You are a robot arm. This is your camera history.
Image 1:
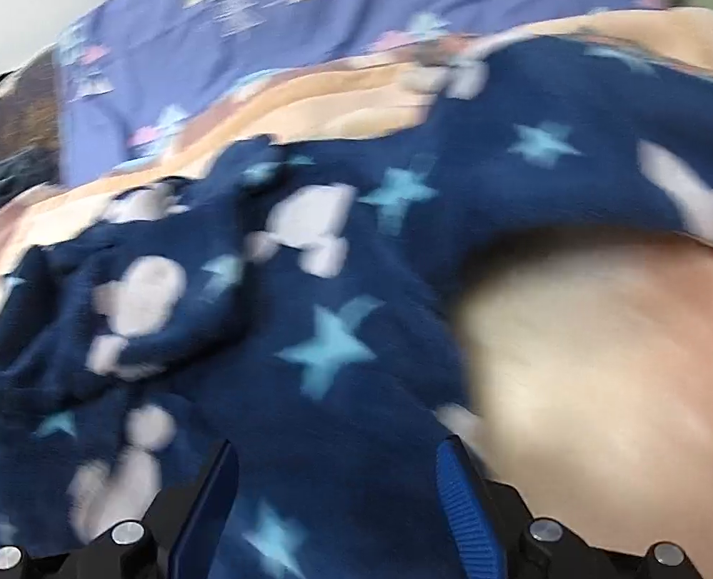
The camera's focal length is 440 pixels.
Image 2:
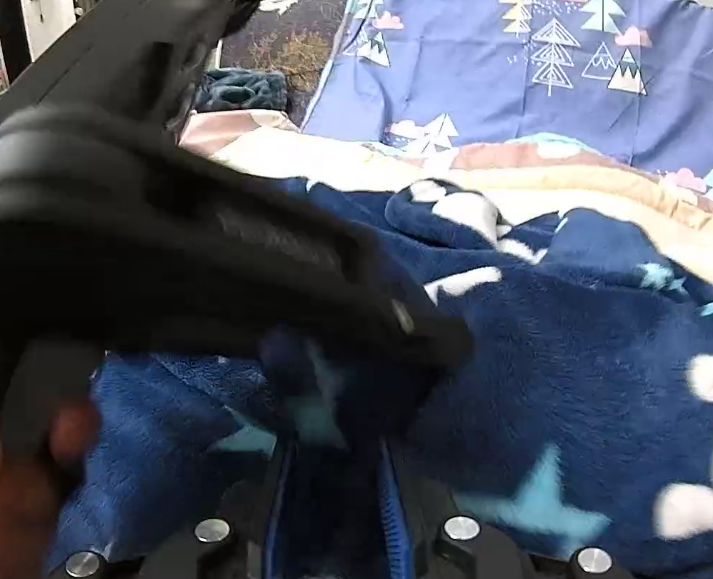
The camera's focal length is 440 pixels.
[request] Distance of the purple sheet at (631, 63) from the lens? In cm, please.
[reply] 67.8
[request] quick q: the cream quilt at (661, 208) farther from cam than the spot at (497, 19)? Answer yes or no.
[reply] no
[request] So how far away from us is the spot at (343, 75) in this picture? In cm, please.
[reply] 96.0
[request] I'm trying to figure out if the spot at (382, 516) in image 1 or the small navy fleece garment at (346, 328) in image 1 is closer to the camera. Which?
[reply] spot at (382, 516) in image 1
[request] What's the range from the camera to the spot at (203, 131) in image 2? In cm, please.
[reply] 70.6
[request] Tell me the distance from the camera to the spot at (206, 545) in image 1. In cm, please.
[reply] 7.7
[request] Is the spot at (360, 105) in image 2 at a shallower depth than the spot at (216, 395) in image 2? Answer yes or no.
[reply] no
